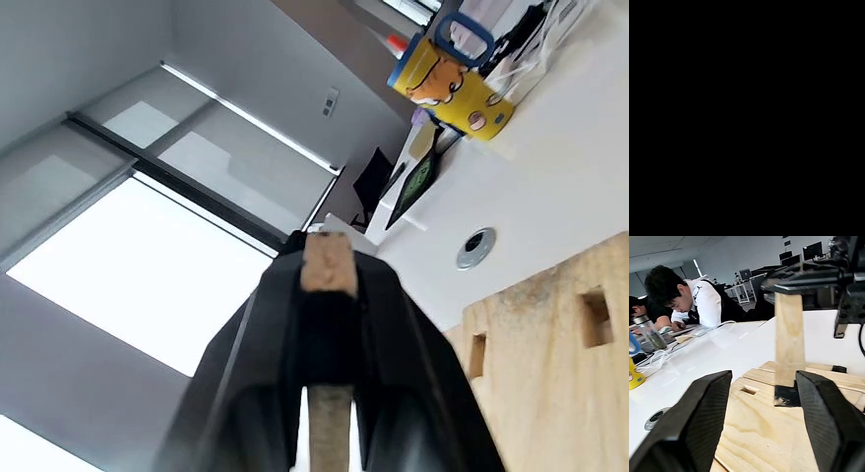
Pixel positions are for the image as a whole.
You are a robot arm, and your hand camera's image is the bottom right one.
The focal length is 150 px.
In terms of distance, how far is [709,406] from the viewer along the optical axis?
6.7 centimetres

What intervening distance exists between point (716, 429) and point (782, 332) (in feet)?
0.36

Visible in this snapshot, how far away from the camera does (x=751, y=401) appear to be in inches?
9.19

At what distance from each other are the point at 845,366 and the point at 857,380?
0.06 metres

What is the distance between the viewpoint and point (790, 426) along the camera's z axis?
0.575 feet

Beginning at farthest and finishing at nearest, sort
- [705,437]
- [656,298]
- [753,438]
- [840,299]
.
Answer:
[656,298] → [753,438] → [840,299] → [705,437]

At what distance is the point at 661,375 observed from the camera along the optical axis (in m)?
0.53

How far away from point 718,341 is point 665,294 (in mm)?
520

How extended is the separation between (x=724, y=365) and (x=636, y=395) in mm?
266

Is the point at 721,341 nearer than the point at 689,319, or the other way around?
the point at 721,341

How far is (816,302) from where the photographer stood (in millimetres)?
163

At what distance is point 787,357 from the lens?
14.4 cm

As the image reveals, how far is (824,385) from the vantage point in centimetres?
6.5

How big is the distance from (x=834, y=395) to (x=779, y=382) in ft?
0.28

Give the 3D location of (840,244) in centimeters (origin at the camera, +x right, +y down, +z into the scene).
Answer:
(9.9, -11.6, 15.6)

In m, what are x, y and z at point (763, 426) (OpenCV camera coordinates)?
(0.021, 0.096, 0.189)

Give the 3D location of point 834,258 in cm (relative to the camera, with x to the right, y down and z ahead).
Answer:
(9.1, -9.9, 15.3)

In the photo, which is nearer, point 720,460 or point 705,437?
point 705,437

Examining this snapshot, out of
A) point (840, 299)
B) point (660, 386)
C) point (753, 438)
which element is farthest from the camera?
point (660, 386)

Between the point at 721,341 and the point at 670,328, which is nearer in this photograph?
the point at 721,341

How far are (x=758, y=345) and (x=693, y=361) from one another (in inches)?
9.37

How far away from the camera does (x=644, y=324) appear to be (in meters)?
0.77

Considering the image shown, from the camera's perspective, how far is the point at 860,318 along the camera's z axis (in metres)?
0.15
